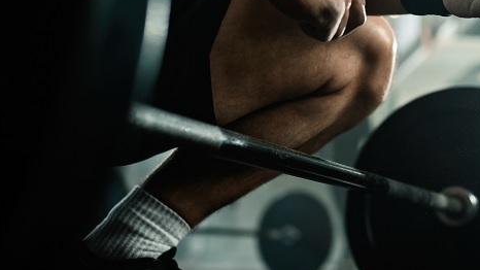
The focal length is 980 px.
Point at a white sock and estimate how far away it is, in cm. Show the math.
Position in the image: (137, 229)
Endpoints: (84, 242), (181, 217)
Size in pixels = sqrt((181 - 84)**2 + (242 - 217)**2) = 100 px
Physical size ~ 14.2 cm
Distance from the camera = focal length * physical size / size in pixels = 980 * 14.2 / 100 = 139.2 cm
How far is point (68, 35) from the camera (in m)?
0.802
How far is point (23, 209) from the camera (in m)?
0.818
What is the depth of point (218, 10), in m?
1.448
